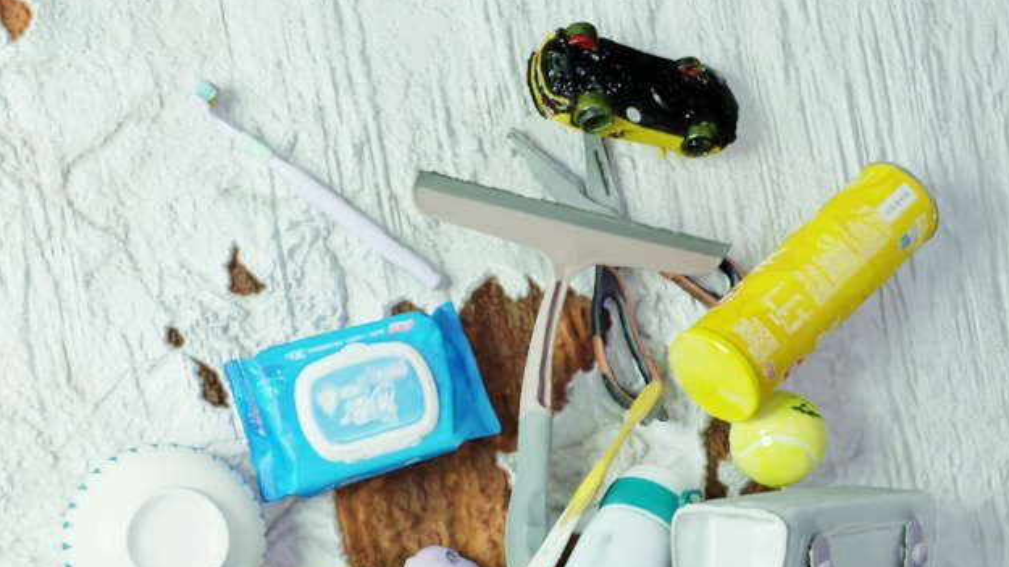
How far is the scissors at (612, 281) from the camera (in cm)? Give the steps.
Edges: (516, 129), (709, 306)
True span across the view ≈ 17.6 cm
Span in pixels = √((709 − 516)² + (306 − 129)²) = 262 px
Focal length ≈ 1480 px
Depth = focal length × true span / span in pixels = 1480 × 17.6 / 262 = 99.4 cm
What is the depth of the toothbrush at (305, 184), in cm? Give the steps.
Edges: (195, 90), (438, 290)
True span across the view ≈ 19.5 cm
Span in pixels = √((438 − 195)² + (290 − 90)²) = 315 px
Depth = focal length × true span / span in pixels = 1480 × 19.5 / 315 = 91.6 cm
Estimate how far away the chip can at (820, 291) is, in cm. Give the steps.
Edges: (913, 176), (691, 398)
True span across the view ≈ 21.0 cm
Span in pixels = √((913 − 691)² + (398 − 176)²) = 314 px
Depth = focal length × true span / span in pixels = 1480 × 21.0 / 314 = 99.0 cm
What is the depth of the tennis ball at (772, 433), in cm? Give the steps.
Edges: (741, 471), (819, 412)
True span across the view ≈ 6.6 cm
Span in pixels = √((819 − 741)² + (471 − 412)²) = 98 px
Depth = focal length × true span / span in pixels = 1480 × 6.6 / 98 = 99.7 cm
